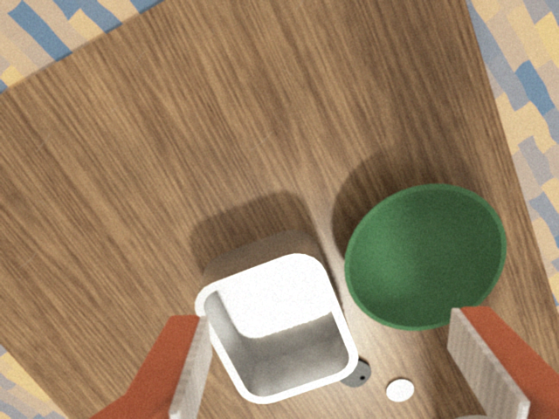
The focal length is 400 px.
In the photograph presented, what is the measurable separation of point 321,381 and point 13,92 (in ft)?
0.797

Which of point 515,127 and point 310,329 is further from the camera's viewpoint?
point 310,329

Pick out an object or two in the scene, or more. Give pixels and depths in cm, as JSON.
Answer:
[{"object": "bowl", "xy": [424, 256], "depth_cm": 25.5}, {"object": "key", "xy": [358, 374], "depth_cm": 28.6}, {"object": "tray", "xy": [276, 318], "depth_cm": 26.7}, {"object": "coin", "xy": [399, 389], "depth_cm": 29.4}]

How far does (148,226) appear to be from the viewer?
0.804ft

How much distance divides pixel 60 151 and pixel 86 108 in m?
0.030

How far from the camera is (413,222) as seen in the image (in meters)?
0.247

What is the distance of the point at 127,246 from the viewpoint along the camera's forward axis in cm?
24.9

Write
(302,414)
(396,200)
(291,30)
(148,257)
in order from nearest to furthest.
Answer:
(291,30) → (396,200) → (148,257) → (302,414)

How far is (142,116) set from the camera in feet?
0.731

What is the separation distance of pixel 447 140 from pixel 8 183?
25.9 centimetres

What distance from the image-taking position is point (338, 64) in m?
0.218

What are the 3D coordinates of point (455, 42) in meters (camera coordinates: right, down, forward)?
(0.096, -0.091, 0.216)

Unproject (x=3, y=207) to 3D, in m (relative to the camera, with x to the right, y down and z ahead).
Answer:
(-0.165, -0.001, 0.237)

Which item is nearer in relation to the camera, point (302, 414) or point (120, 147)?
point (120, 147)

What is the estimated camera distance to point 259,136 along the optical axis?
0.752 ft

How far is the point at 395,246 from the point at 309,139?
8.8cm

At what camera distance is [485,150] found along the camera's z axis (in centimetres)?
23.7

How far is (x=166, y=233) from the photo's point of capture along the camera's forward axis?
0.811 ft
